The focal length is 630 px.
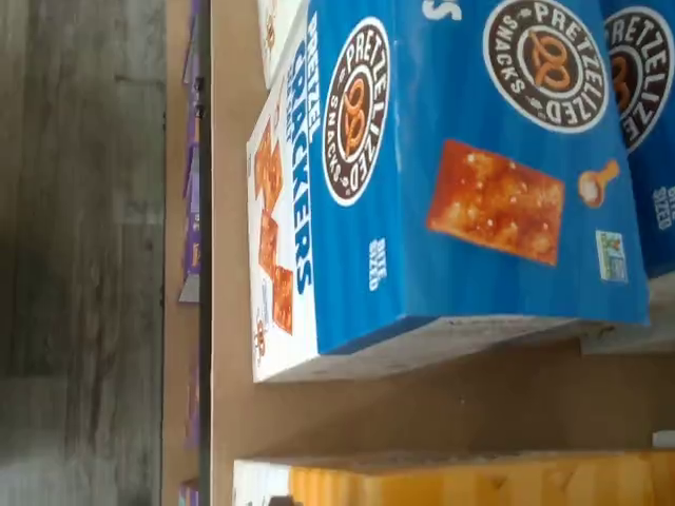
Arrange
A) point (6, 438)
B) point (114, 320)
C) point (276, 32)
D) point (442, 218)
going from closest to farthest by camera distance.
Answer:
point (442, 218) → point (276, 32) → point (6, 438) → point (114, 320)

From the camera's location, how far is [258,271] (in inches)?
12.74

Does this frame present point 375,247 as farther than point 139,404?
No

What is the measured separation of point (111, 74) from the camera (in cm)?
112.9

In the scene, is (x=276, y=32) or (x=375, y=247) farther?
(x=276, y=32)

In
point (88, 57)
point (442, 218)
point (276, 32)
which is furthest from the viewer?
point (88, 57)

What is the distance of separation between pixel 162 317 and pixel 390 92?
3.017ft

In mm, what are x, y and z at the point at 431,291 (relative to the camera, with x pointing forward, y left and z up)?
(150, -20, -6)

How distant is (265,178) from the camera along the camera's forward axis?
0.31m

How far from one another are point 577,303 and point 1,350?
39.11 inches

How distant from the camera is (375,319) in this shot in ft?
0.55

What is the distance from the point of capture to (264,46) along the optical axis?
387mm

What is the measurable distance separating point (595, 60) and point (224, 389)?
0.790 feet

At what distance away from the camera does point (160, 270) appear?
1.06 m

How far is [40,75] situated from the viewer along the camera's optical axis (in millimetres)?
1091

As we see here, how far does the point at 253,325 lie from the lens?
337 millimetres

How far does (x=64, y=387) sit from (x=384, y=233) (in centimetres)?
93.8

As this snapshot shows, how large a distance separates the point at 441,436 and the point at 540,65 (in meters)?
0.25

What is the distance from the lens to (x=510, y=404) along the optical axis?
38.6 cm

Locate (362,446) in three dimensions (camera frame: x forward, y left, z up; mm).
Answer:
(352, -9, -100)

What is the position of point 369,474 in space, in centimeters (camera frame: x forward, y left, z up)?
(14.4, -0.5, -4.7)

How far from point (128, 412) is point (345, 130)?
897 mm

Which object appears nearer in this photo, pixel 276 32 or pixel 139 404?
pixel 276 32
